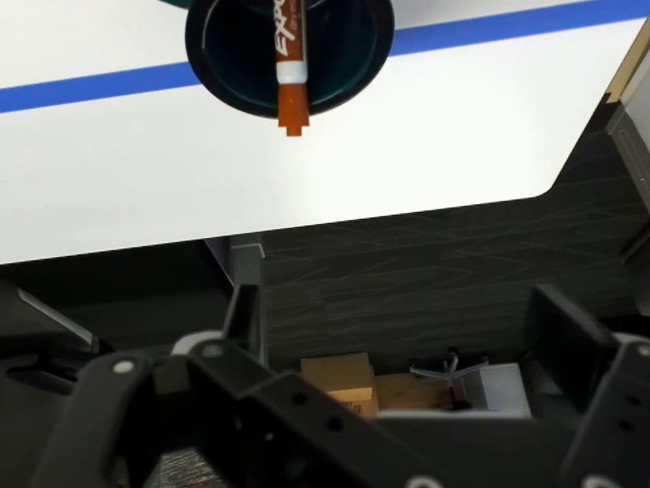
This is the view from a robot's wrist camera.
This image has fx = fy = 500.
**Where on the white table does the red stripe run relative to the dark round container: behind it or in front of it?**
The stripe is blue, not red; it runs behind the container.

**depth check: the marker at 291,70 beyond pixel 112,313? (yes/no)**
No.

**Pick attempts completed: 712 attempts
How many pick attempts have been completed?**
712 attempts

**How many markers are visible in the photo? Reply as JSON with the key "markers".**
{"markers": 1}

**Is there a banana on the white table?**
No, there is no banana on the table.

